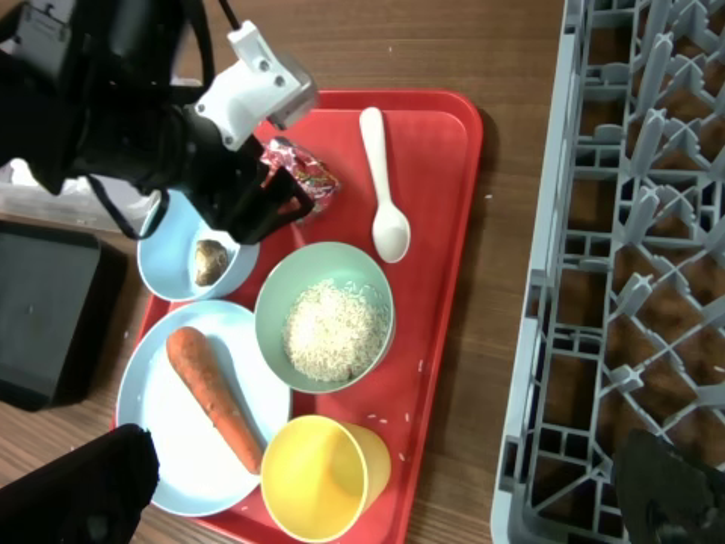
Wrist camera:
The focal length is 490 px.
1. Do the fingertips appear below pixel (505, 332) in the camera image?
yes
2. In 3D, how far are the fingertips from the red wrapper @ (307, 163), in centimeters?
37
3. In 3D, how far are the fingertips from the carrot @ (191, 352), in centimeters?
37
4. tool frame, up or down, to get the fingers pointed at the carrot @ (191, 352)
down
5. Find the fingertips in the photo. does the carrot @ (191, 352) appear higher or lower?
higher
